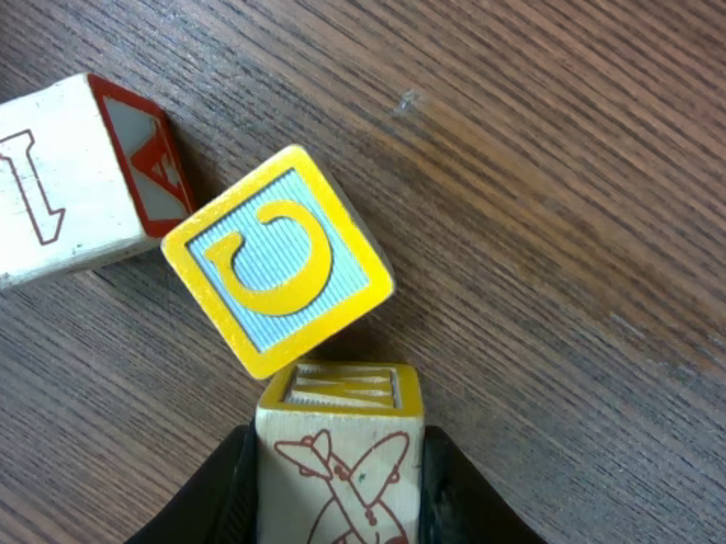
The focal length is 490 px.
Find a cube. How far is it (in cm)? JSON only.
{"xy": [61, 160], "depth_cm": 8.1}
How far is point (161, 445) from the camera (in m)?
0.12
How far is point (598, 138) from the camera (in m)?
0.10
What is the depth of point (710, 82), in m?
0.10
